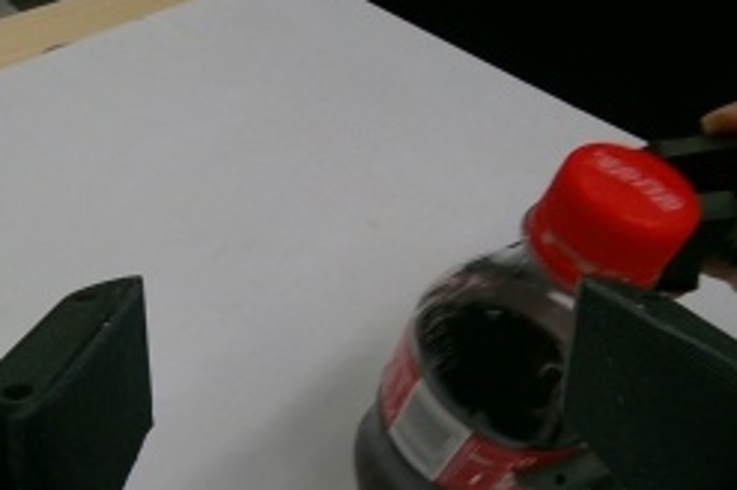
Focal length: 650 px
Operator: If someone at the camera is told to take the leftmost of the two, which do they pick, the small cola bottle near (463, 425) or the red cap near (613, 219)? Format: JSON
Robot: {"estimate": "the small cola bottle"}
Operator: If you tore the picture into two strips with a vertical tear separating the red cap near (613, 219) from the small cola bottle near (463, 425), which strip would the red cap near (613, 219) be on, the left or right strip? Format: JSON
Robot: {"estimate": "right"}
